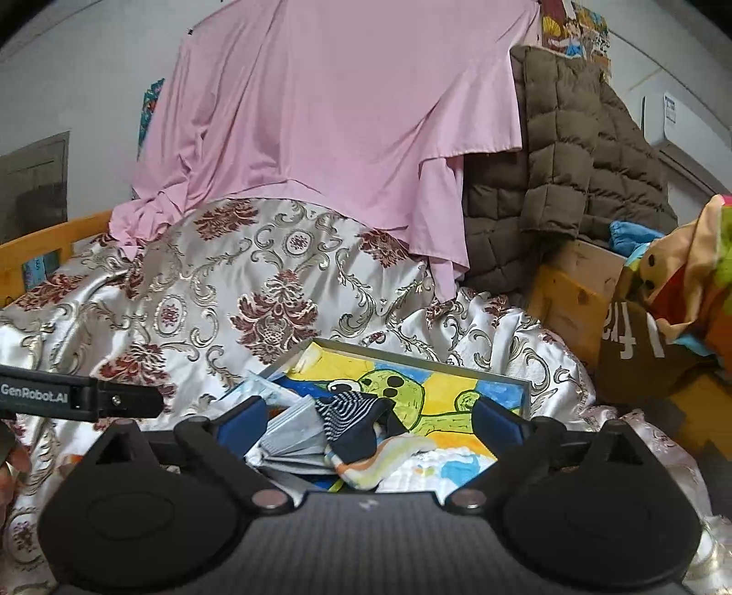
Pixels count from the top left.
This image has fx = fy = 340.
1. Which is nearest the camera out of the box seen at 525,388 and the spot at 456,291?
box seen at 525,388
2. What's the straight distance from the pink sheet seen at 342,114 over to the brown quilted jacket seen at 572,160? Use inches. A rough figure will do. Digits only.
28
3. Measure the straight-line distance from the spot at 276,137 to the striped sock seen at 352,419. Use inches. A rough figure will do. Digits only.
37
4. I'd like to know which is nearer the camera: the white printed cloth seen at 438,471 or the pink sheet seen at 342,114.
white printed cloth
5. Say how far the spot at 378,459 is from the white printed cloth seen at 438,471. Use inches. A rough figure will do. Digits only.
2
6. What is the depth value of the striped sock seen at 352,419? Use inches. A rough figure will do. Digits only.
12
